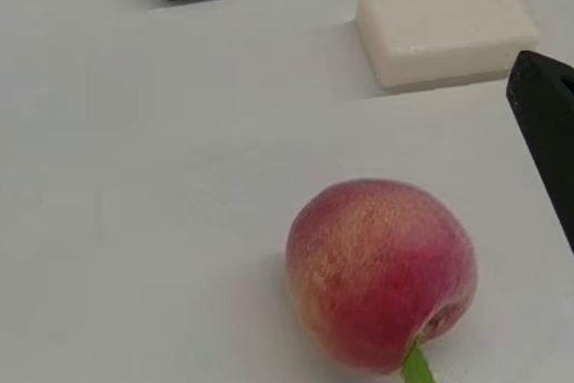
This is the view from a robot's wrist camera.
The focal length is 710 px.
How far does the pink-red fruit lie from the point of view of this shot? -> Around 10.0 in
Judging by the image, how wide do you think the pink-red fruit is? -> Around 2.8 in
